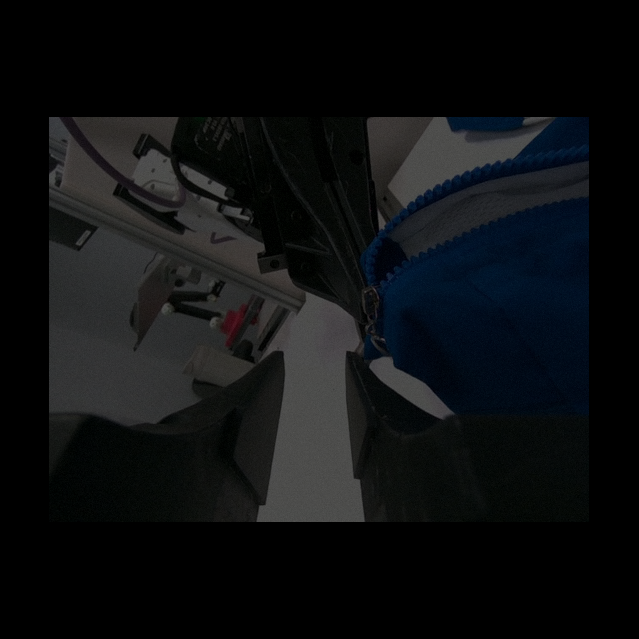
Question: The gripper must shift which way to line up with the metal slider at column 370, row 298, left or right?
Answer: The answer is right.

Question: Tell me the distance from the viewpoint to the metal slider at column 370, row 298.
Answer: 5.0 in from the camera.

